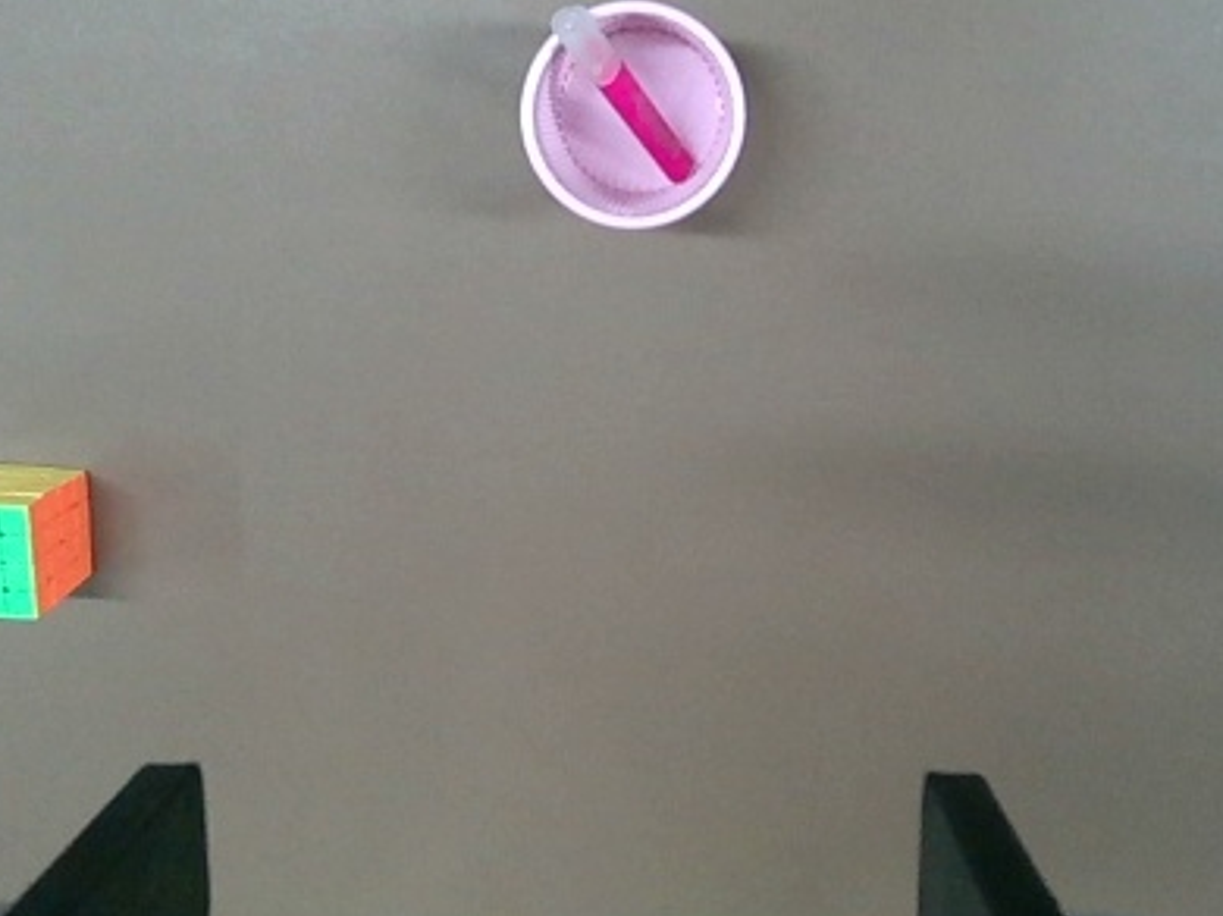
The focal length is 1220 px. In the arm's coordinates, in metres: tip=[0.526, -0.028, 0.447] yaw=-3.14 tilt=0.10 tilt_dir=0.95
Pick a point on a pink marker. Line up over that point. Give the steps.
Pink marker: at (578, 29)
Spot straight below the gripper: (672, 356)
Offset right in the image ≈ -0.031 m
Offset up in the image ≈ 0.145 m
Image right, in the arm's axes = (cos(yaw), sin(yaw)) = (cos(-3.14), sin(-3.14)) = (-1.000, -0.002)
Image up, in the arm's axes = (-sin(yaw), cos(yaw)) = (0.002, -1.000)
Move = offset right · image right + offset up · image up = -0.031 · (-1.000, -0.002) + 0.145 · (0.002, -1.000) = (0.031, -0.145) m
New position = tip + move = (0.526, -0.028) + (0.031, -0.145) = (0.557, -0.173) m
Length of the move = √(0.031² + (-0.145)²) = 0.148 m
Already lined up (within 0.02 m)? 0.148 ≥ 0.02, so no
